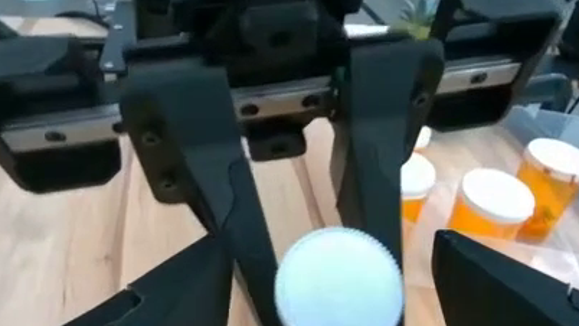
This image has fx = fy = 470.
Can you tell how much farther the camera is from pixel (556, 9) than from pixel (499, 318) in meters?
Pixel (556, 9) is farther from the camera than pixel (499, 318) by 0.062 metres.
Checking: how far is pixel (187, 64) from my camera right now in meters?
Pixel (187, 64) is at a depth of 0.144 metres.
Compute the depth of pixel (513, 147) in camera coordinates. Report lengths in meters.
Pixel (513, 147) sits 0.441 metres from the camera.
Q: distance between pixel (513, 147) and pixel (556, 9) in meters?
The distance from pixel (513, 147) to pixel (556, 9) is 0.331 metres.
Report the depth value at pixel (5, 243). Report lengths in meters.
The camera sees pixel (5, 243) at a depth of 0.318 metres.
